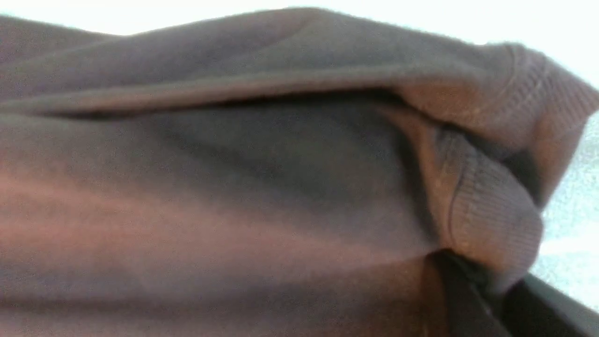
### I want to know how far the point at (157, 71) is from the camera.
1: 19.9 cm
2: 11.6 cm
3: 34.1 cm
2

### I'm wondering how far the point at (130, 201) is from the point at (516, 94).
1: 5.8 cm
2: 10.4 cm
2

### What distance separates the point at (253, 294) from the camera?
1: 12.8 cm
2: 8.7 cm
1

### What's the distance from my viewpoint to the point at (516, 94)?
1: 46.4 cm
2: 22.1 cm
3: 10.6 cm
3

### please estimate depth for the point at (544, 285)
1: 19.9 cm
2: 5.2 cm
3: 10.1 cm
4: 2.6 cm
3

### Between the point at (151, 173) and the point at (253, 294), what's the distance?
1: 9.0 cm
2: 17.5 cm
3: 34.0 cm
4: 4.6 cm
4

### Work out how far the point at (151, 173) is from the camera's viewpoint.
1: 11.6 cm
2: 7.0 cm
1

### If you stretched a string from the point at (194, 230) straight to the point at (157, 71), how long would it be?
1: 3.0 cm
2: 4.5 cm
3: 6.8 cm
2

